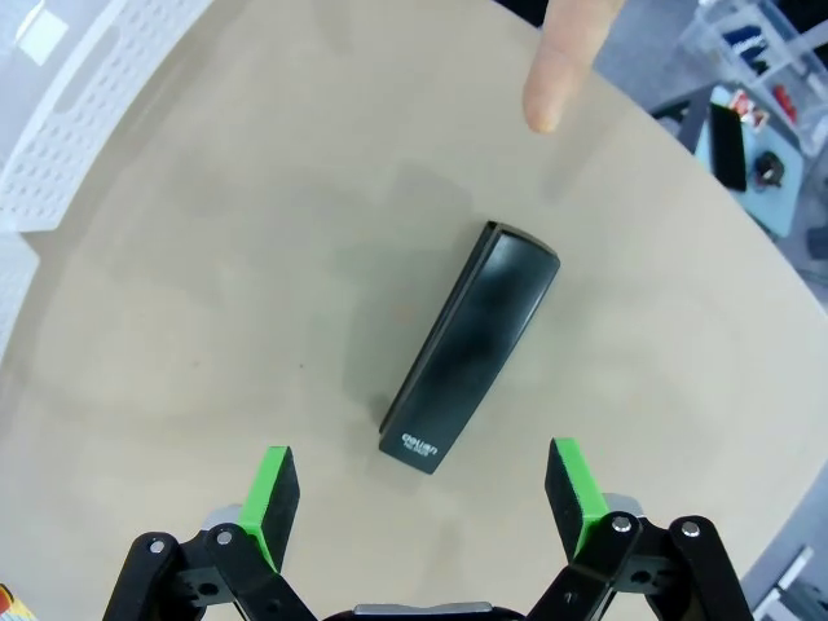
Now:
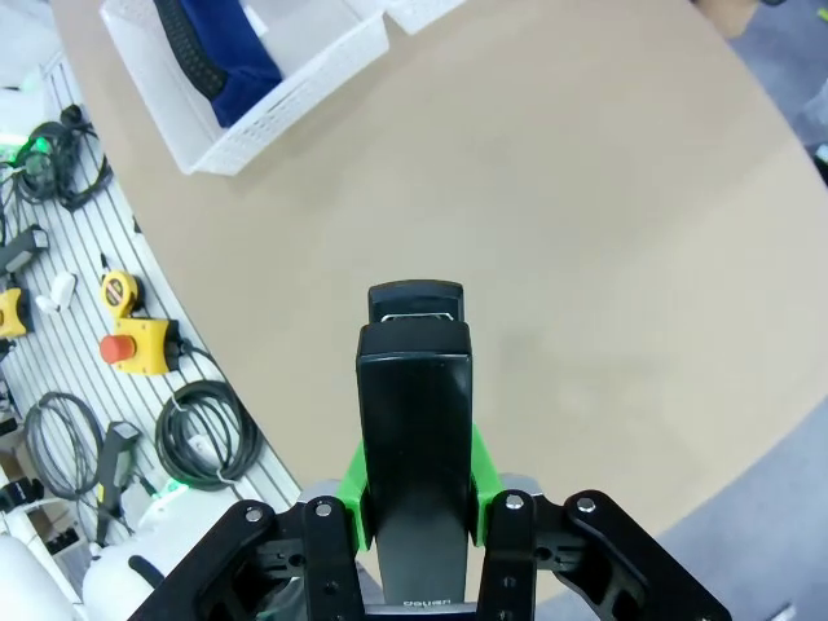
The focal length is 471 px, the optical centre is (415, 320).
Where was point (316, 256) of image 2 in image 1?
[76, 544]
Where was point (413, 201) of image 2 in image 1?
[129, 474]
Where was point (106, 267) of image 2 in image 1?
out of view
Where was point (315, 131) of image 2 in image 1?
[13, 395]
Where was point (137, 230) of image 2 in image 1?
out of view
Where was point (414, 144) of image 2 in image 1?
[102, 396]
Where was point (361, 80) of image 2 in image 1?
[28, 315]
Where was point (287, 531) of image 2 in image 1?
on the gripper
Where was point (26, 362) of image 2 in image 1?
out of view
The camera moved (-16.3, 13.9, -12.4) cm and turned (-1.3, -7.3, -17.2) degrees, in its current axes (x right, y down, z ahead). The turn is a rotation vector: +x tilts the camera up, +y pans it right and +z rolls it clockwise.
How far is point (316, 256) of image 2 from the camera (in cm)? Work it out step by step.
In image 1: (76, 544)
Lens distortion: too large to triangulate
Depth ~ 40.9 cm
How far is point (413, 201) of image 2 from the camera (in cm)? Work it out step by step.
In image 1: (129, 474)
Lens distortion: too large to triangulate
Depth ~ 39.1 cm
